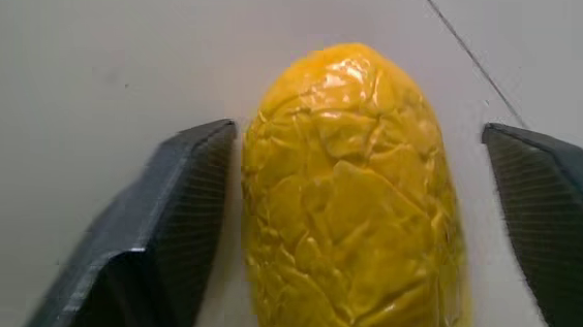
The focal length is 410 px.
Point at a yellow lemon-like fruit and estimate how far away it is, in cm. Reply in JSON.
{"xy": [355, 239], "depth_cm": 7.0}
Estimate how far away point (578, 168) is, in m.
0.07
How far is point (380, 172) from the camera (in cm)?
7.4
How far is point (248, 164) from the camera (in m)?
0.08
